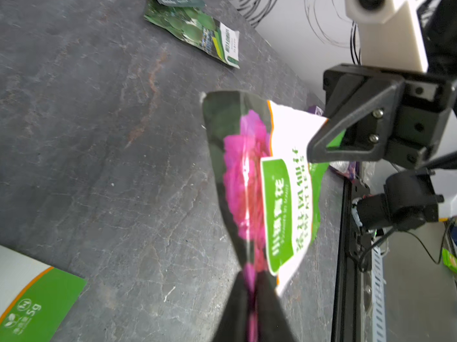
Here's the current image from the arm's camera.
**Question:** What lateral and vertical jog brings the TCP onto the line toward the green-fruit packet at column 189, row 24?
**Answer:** left 11.3 centimetres and up 10.9 centimetres

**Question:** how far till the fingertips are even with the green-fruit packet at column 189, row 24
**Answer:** 39.8 centimetres

